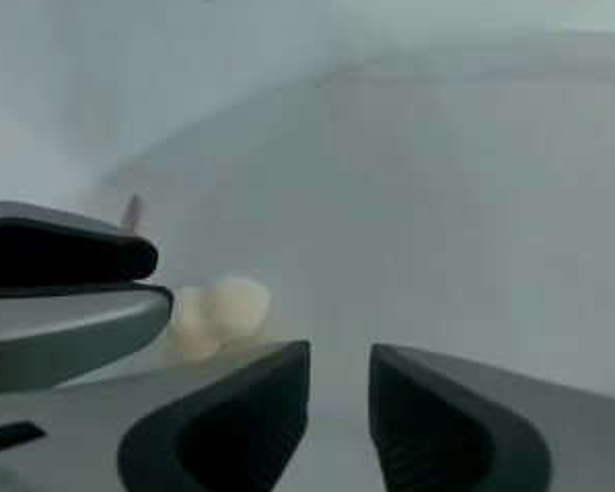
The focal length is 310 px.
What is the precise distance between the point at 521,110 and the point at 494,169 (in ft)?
0.22

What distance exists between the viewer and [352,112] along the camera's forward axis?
262 mm

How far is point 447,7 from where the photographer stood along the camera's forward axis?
28.0 cm

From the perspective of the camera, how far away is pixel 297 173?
0.24 m

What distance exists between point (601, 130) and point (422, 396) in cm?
21.4

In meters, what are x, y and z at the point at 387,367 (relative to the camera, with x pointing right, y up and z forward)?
(0.025, -0.040, 0.097)

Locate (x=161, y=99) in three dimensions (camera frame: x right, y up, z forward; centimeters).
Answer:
(-18.5, 17.3, 34.0)

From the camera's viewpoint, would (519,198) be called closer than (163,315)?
No

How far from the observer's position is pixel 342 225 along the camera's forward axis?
0.20m

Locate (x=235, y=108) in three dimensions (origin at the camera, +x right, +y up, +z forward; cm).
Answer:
(-9.4, 16.9, 35.9)

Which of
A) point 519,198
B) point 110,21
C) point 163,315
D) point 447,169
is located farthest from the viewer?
point 110,21

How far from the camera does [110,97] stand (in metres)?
0.33

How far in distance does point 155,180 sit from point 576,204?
1.294 ft

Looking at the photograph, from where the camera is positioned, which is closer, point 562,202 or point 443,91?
point 562,202

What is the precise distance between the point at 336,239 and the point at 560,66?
0.823ft

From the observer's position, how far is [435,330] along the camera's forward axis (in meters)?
0.14

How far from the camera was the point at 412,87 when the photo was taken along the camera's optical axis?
0.25m

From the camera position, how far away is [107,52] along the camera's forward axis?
11.21 inches

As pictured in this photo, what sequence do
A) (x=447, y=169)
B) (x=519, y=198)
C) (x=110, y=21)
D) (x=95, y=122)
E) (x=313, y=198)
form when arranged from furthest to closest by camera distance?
(x=95, y=122), (x=110, y=21), (x=313, y=198), (x=447, y=169), (x=519, y=198)

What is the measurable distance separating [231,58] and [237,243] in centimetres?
23.1

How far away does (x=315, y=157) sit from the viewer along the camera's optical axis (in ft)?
0.81

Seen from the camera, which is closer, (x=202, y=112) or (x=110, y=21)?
(x=110, y=21)

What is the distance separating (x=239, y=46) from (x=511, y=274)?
1.131ft
